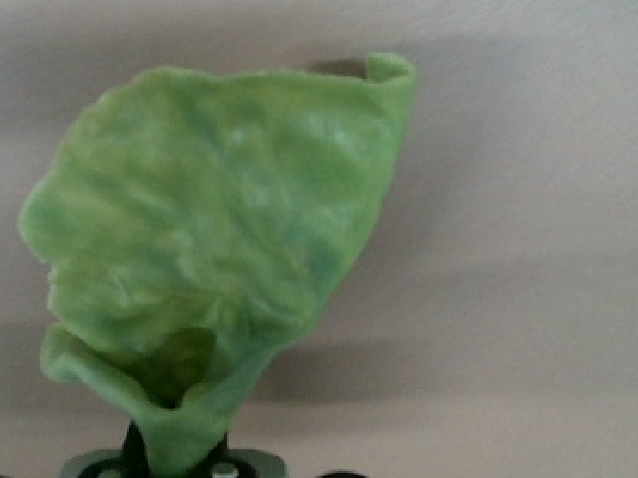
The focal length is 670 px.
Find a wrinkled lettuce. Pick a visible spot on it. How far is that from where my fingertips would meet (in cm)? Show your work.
Where the fingertips would meet: at (183, 418), depth ≈ 16.4 cm
Wrinkled lettuce: at (198, 217), depth ≈ 11.7 cm
Forward = object depth − fingertip depth = 11.7 − 16.4 = -4.7 cm
Right of the fingertips ≈ 0.6 cm
Down from the fingertips ≈ -5.3 cm
Distance = √(forward² + right² + down²) = √((-4.7)² + 0.6² + (-5.3)²) = 7.1 cm
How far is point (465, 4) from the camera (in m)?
0.142
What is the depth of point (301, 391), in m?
0.173
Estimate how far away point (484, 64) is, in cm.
14.5
